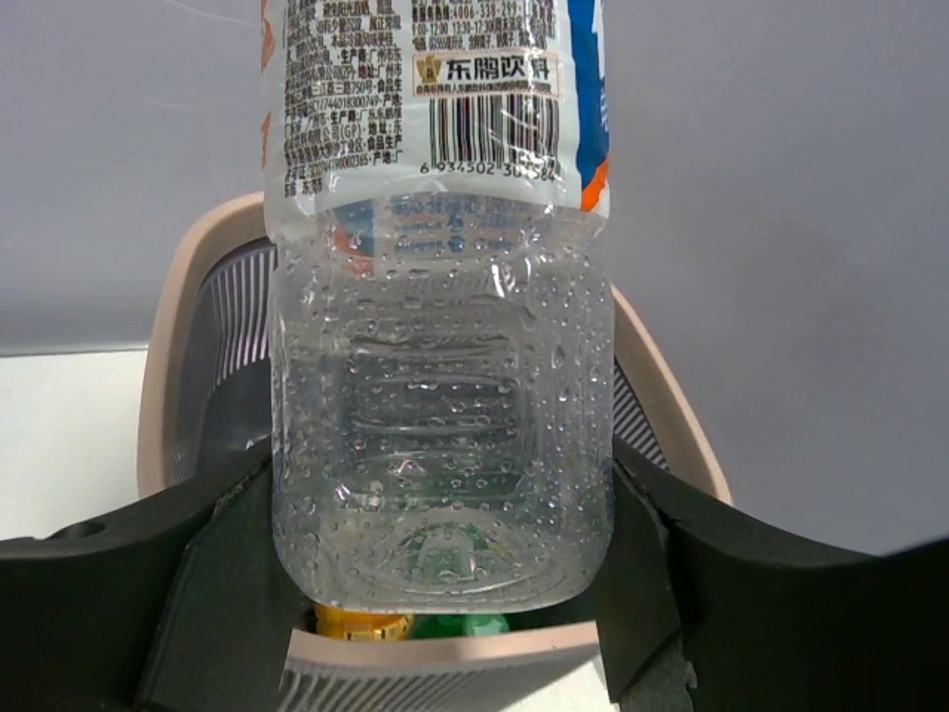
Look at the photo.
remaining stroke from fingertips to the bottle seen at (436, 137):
0.006 metres
